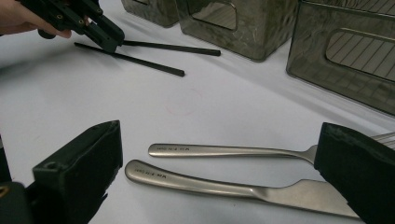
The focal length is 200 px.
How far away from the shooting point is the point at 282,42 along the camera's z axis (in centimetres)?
25.1

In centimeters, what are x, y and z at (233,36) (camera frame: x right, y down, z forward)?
(4.3, -9.1, 24.1)

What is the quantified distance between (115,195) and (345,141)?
15.8cm

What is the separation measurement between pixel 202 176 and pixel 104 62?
0.771 ft

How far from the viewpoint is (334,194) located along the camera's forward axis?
13.3 centimetres

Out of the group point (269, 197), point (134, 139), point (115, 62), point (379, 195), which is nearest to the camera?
point (379, 195)

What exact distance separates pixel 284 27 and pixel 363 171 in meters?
0.21

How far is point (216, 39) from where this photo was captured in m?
0.27

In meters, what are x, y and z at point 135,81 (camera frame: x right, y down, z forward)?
(-0.078, -0.038, 0.255)

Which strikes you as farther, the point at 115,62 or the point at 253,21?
the point at 115,62

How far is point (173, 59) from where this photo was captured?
10.74 inches

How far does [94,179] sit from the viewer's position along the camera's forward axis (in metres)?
0.07

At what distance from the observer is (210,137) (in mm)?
182

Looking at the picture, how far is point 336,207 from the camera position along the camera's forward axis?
0.419 feet

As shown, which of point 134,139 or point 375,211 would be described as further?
point 134,139

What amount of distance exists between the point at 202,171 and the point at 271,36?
0.544ft

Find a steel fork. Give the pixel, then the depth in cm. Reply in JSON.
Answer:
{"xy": [223, 150], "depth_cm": 16.7}

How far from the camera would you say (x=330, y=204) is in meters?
0.13
